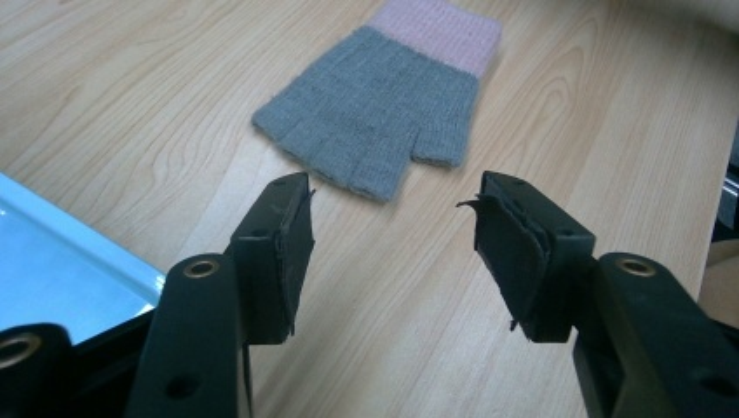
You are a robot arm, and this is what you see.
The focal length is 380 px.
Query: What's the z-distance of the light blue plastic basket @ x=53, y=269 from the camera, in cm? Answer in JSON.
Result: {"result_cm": 17.2}
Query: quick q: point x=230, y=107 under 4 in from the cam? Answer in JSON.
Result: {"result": false}
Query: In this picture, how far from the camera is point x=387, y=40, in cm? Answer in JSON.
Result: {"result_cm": 24.3}
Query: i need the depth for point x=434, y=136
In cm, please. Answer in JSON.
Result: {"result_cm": 22.2}
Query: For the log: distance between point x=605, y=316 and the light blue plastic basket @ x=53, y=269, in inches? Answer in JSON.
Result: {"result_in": 8.5}
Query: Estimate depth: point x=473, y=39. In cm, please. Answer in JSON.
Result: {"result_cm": 24.0}
